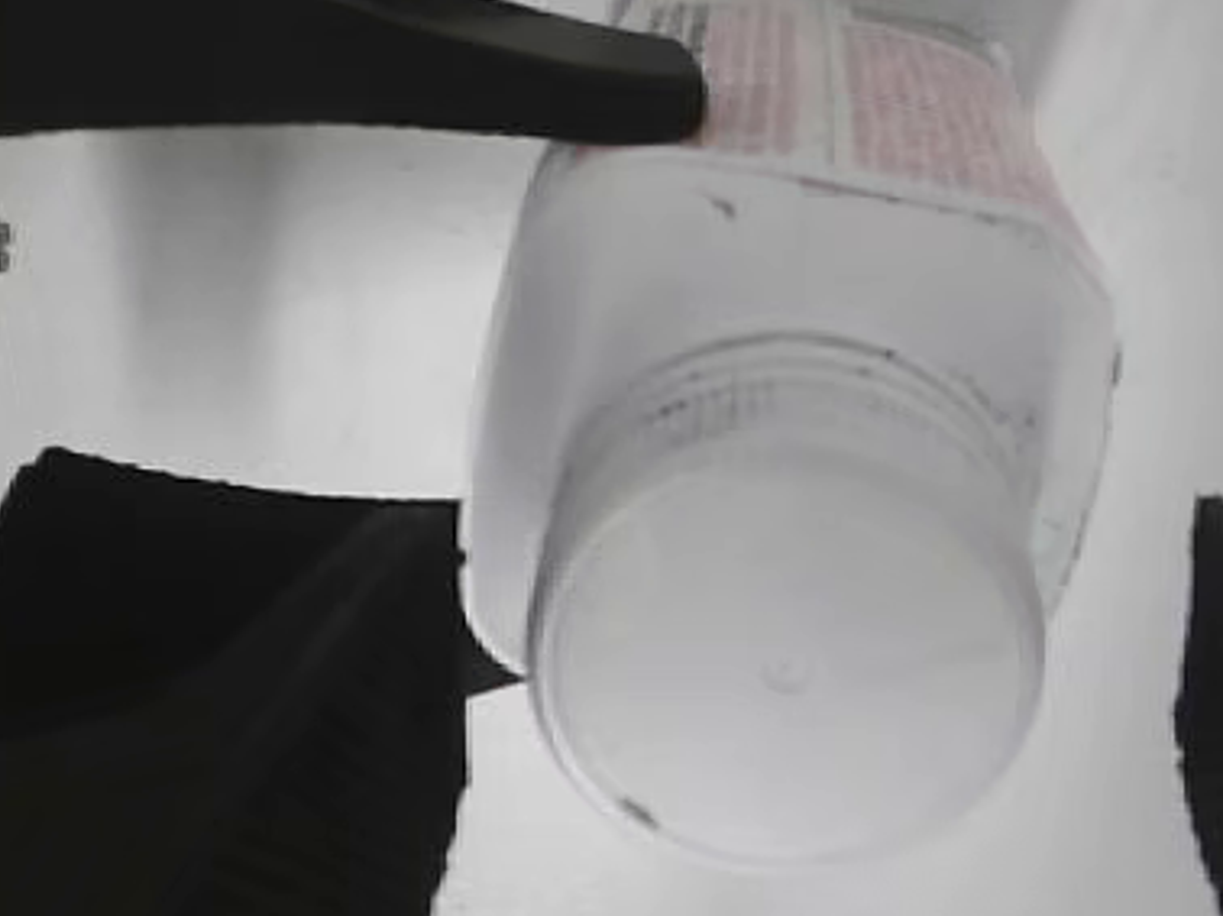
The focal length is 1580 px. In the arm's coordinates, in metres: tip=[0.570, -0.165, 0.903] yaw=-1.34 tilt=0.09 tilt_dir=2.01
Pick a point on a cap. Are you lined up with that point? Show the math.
Cap: at (791, 674)
Going straight down, the gripper lands at: (826, 627)
Offset right in the picture ≈ -0.002 m
Offset up in the picture ≈ -0.001 m
Picture right, in the arm's axes = (cos(yaw), sin(yaw)) = (cos(-1.34), sin(-1.34)) = (0.229, -0.973)
Picture up, in the arm's axes = (-sin(yaw), cos(yaw)) = (0.973, 0.229)
Move = offset right × picture right + offset up × picture up = -0.002 × (0.229, -0.973) + (-0.001) × (0.973, 0.229) = (-0.001, 0.002) m
Goal = tip + move = (0.570, -0.165) + (-0.001, 0.002) = (0.569, -0.163) m
Distance to move = √((-0.001)² + 0.002²) = 0.002 m
Lined up (within 0.02 m)? 0.002 < 0.02, so yes
